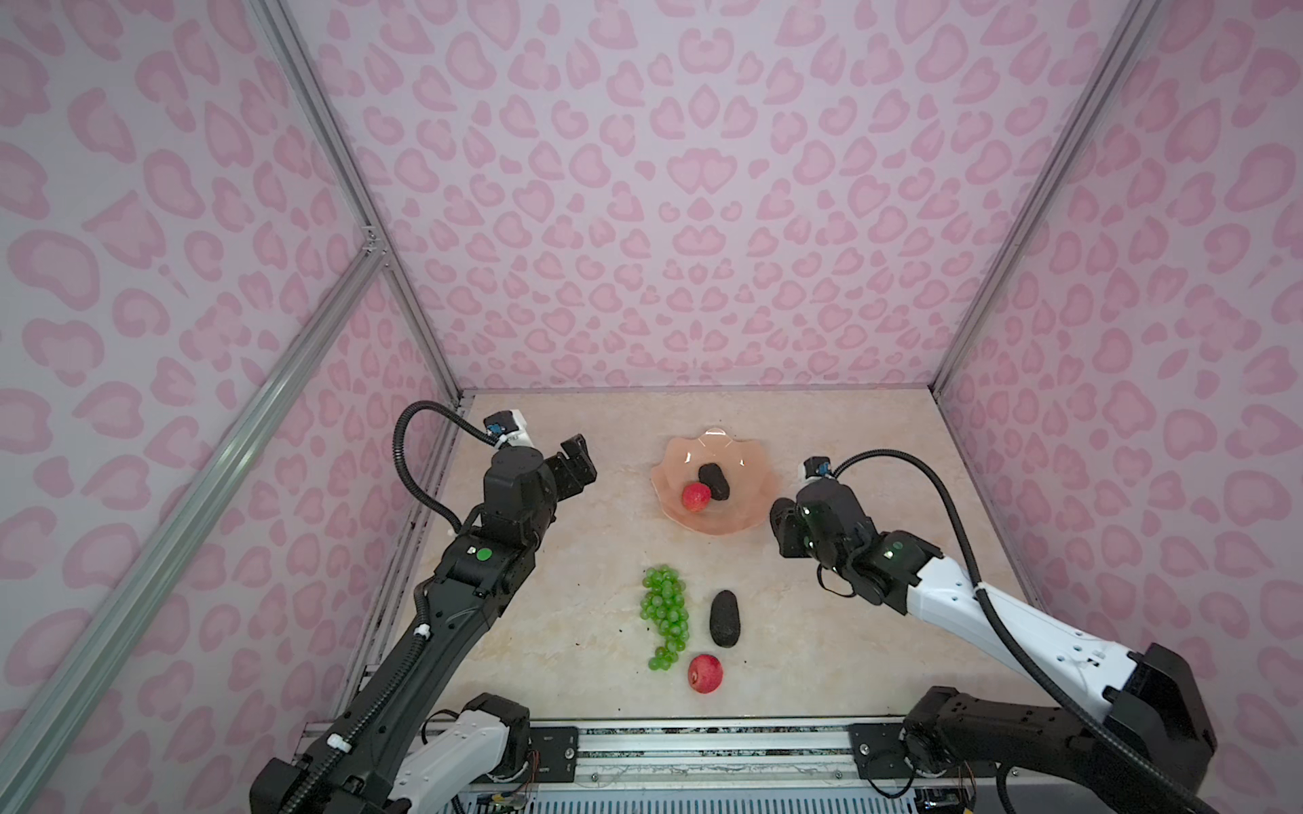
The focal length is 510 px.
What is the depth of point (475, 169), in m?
0.878
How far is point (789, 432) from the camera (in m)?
1.151
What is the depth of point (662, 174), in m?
0.893
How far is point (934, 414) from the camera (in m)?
1.194
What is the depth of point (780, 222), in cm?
95.2
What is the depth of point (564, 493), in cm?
69.1
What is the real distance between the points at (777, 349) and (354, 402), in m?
0.872
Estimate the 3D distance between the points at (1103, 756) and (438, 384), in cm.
125.6
